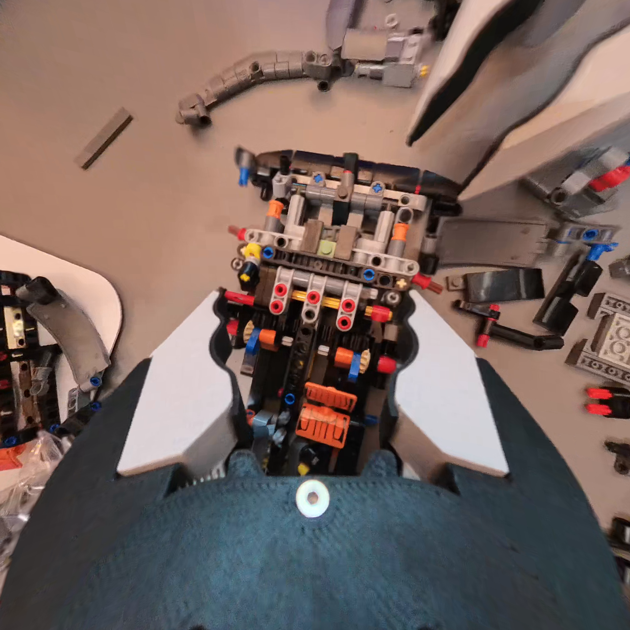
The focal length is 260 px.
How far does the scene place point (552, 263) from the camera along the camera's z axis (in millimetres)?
144

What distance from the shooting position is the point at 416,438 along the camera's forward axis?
6.4 centimetres

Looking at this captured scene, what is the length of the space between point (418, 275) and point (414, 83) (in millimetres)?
116

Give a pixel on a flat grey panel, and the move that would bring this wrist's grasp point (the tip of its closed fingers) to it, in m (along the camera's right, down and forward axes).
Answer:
(494, 245), offset (0.098, -0.023, -0.007)

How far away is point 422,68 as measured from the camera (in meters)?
0.14

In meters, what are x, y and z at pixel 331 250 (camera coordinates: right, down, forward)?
(0.008, -0.031, 0.126)

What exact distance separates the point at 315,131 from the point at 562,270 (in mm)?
160

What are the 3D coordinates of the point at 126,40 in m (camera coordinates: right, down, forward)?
(-0.126, -0.184, 0.177)

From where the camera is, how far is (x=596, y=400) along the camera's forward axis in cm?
13.9

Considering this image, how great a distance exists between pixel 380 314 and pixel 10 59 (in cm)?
31.2

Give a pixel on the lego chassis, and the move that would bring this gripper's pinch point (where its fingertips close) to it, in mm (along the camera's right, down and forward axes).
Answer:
[327,259], offset (6, -10, -28)

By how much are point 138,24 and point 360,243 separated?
21.7 cm

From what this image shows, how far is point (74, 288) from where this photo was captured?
0.17 m

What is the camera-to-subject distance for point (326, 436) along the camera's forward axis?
12.4cm

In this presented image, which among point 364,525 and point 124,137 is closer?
point 364,525

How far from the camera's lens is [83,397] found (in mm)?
154

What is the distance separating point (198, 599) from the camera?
0.126ft

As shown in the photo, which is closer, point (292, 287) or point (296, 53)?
point (292, 287)
